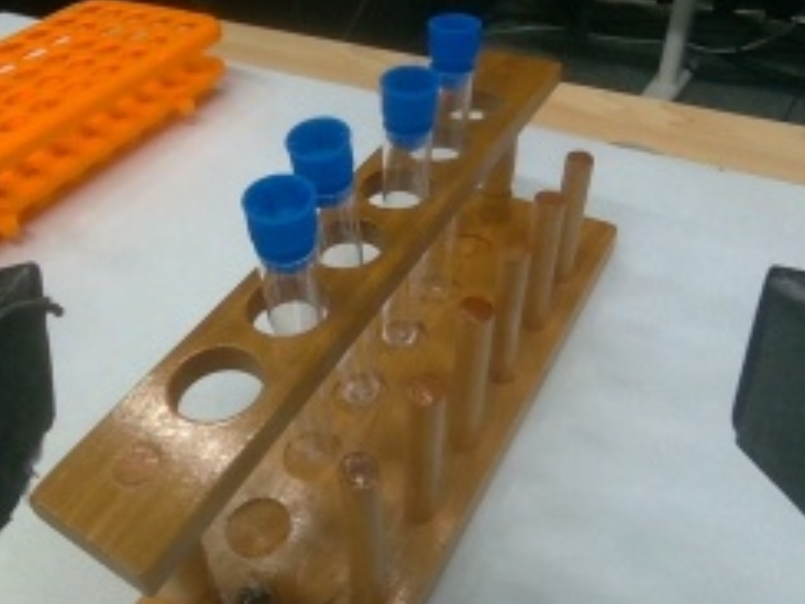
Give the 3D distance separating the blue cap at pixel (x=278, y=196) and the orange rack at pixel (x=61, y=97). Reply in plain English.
27.2 centimeters or so.

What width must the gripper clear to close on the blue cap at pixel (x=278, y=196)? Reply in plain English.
Probably around 1.4 centimeters.

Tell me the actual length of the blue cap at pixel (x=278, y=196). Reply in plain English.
2.1 centimeters or so.

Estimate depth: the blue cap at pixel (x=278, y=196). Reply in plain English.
Around 16.2 centimeters.

